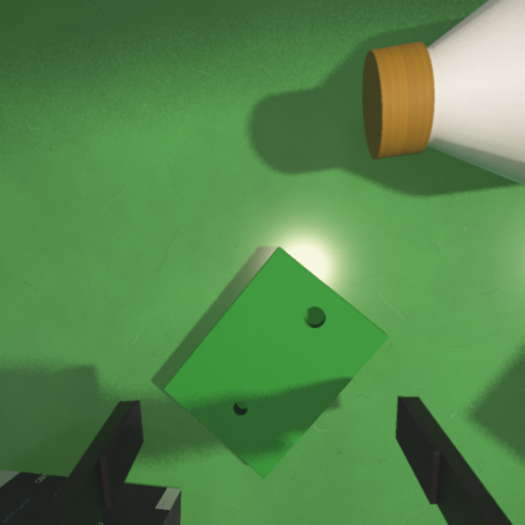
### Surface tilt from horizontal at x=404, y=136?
About 55°

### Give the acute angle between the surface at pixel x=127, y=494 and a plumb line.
About 0°

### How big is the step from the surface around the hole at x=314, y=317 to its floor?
About 7 mm

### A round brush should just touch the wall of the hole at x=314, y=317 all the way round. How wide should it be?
About 8 mm

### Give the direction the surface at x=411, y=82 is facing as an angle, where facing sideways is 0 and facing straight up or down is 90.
About 89°

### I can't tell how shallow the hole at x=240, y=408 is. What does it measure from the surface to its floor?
About 6 mm

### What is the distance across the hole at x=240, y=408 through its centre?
About 5 mm

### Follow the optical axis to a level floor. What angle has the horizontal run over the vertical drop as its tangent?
About 7°

